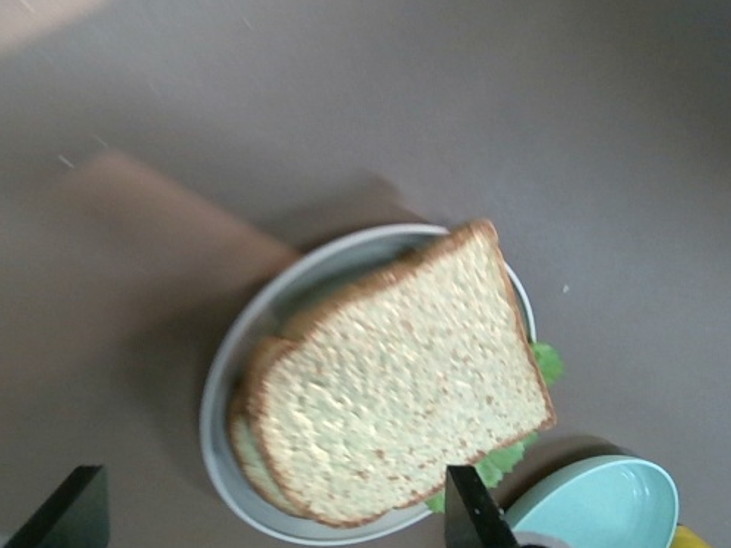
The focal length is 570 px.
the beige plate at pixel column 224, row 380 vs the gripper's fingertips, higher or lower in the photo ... higher
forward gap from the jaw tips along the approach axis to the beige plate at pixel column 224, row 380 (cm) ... 12.1
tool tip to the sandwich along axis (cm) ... 11.5
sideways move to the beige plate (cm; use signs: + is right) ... -3.5
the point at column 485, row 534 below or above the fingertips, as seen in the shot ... below
